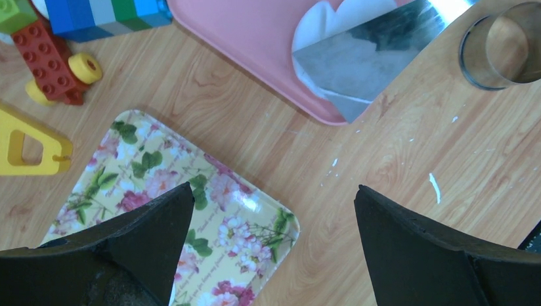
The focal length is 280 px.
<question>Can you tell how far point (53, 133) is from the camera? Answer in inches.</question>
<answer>11.4 inches</answer>
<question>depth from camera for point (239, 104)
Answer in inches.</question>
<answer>11.2 inches</answer>
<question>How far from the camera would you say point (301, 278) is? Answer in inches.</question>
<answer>11.9 inches</answer>
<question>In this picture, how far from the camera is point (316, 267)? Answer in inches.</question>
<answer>11.8 inches</answer>
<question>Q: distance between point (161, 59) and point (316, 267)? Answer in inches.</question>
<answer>10.5 inches</answer>
